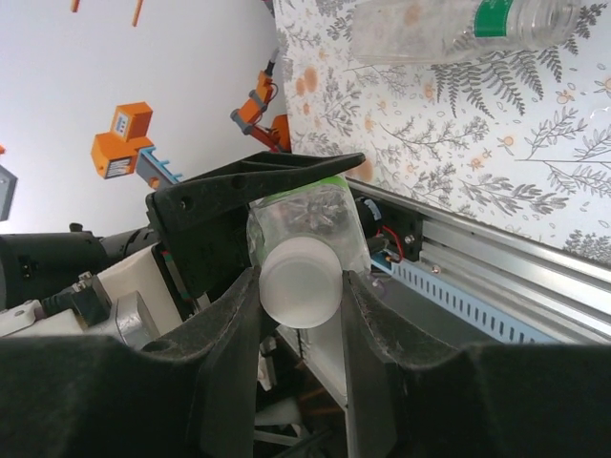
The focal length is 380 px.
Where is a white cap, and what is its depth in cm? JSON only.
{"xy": [298, 282], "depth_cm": 14.0}
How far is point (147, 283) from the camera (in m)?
0.191
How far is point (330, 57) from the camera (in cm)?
54.4
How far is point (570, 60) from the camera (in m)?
0.282
